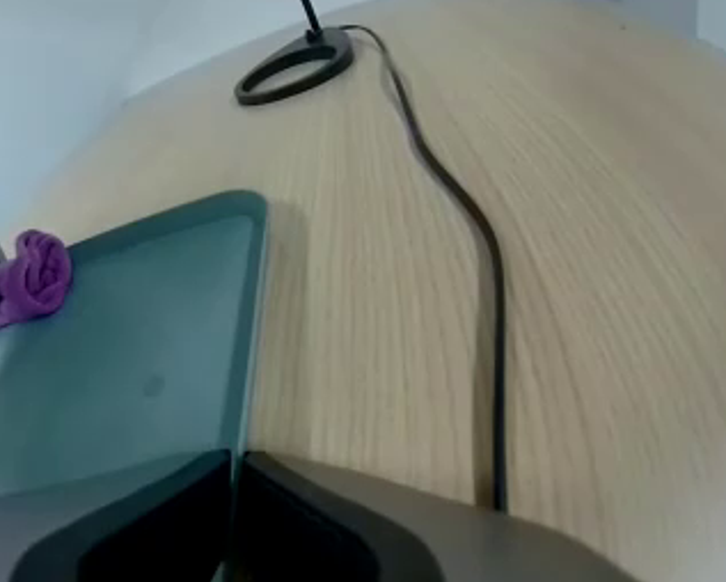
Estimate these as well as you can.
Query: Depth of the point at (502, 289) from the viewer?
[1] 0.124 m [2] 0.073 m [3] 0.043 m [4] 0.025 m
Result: [1] 0.124 m
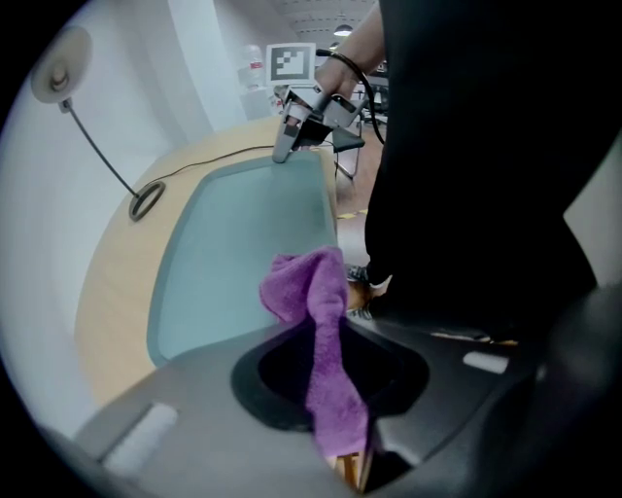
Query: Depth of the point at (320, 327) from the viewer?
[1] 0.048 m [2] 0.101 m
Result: [2] 0.101 m
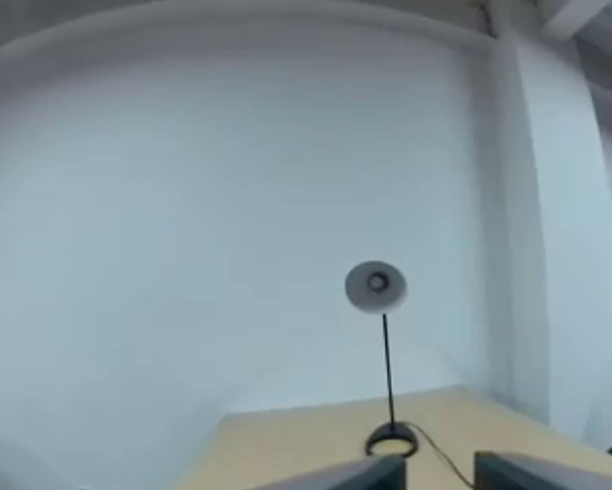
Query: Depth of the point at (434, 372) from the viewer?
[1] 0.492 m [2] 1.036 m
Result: [2] 1.036 m
